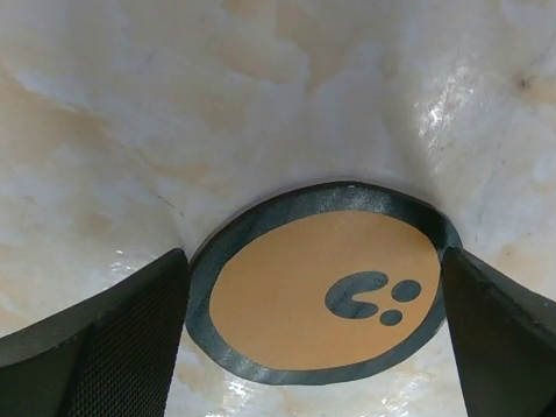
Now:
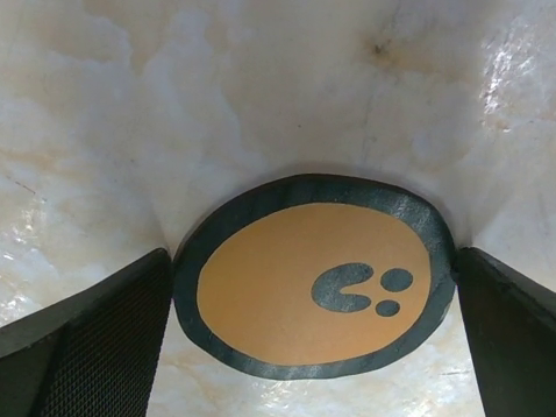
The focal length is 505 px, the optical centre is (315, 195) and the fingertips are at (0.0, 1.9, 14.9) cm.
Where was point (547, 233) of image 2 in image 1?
out of view
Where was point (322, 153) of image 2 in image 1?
[456, 173]
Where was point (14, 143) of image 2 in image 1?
[167, 158]
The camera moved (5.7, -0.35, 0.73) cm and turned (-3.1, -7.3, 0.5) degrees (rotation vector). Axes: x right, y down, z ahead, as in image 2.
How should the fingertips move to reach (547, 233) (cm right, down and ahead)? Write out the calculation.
Same point in image 1: out of view, so can't triangulate
Estimated depth ≈ 14.5 cm
Right of the camera = (x - centre x) * depth / focal length = (547 - 315) * 14.5 / 505 = 6.7 cm
Down from the camera = (y - centre y) * depth / focal length = (233 - 195) * 14.5 / 505 = 1.1 cm
Offset = (right, down, depth) - fingertips = (6.7, 1.1, 14.5) - (0.0, 1.9, 14.9) = (6.7, -0.8, -0.4) cm
Between the fingers? no
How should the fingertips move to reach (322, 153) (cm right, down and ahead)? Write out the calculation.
Same point in image 1: (456, 173)
Lens distortion: small
Without the rotation = (456, 173) rotated by (3.1, 7.3, -0.5) degrees = (529, 142)
Parallax in x = 529 - 322 = 207 px
Pixels from centre = 529 - 315 = 214 px
Depth = (focal length * move right - pixels from centre * move ahead) / parallax = (505 * 5.7 - 214 * 0.73) / 207 = (2878.5 - 156.22) / 207 = 2722.28 / 207 = 13.2 cm
Right of the camera = (x - centre x) * depth / focal length = (322 - 315) * 13.2 / 505 = 0.2 cm
Down from the camera = (y - centre y) * depth / focal length = (153 - 195) * 13.2 / 505 = -1.1 cm
Offset = (right, down, depth) - fingertips = (0.2, -1.1, 13.2) - (0.0, 1.9, 14.9) = (0.2, -3.0, -1.7) cm
Between the fingers? no
